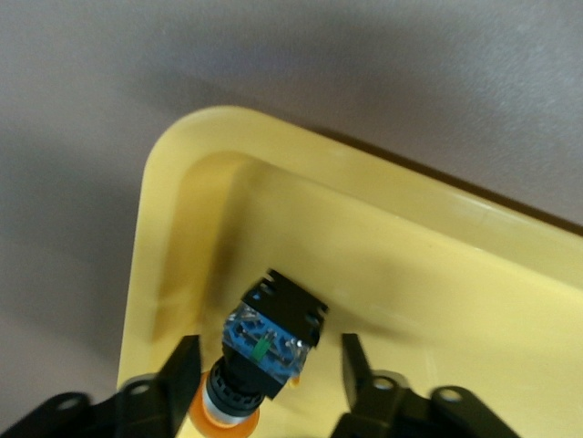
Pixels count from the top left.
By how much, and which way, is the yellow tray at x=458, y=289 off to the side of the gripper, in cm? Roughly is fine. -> Right by 8 centimetres
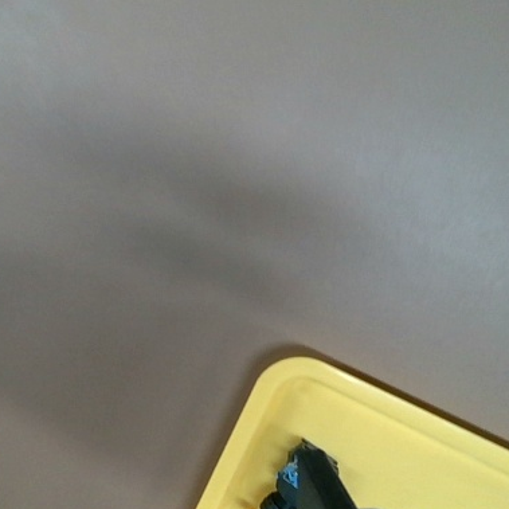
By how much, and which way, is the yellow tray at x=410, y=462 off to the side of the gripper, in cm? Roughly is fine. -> Right by 19 centimetres
